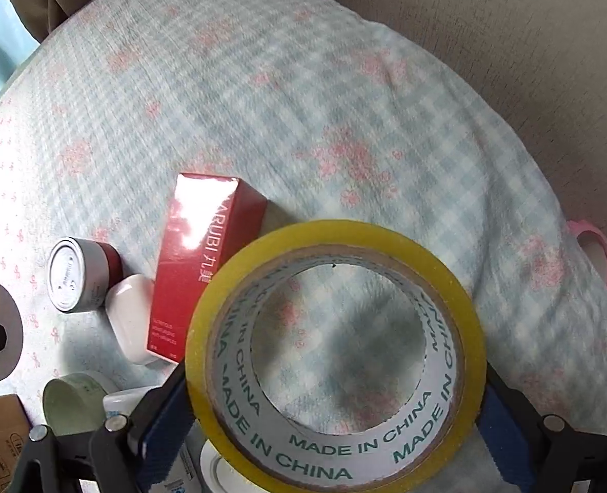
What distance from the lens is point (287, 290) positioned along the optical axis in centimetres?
18.1

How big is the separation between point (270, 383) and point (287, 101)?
0.612 feet

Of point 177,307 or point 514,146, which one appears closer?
point 177,307

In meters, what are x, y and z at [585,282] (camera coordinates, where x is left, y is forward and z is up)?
(-0.205, 0.159, -0.022)

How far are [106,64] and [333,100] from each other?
0.273m

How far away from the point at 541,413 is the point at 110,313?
29.7cm

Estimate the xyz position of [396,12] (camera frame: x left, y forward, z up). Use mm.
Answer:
(-124, 352, 350)

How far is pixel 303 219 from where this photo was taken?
18.7 centimetres

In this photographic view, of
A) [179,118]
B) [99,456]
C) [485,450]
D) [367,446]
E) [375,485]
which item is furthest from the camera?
[179,118]

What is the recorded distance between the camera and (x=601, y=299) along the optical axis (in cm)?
15.5

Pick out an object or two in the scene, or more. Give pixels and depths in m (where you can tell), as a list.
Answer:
- yellow tape roll (338, 360): 0.169 m
- white soap-like case (131, 319): 0.181 m
- white lidded pot (239, 488): 0.124 m
- red box (198, 267): 0.153 m
- silver-topped tin (76, 279): 0.170 m
- pink ring (599, 246)

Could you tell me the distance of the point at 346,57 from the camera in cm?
21.4

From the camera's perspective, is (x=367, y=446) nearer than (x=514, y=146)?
Yes

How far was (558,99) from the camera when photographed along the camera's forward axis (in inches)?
8.79

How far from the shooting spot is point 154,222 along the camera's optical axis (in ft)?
0.673

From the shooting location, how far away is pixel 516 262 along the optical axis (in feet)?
0.542

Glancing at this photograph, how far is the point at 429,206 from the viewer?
178 mm

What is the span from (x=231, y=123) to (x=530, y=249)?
22.2 cm
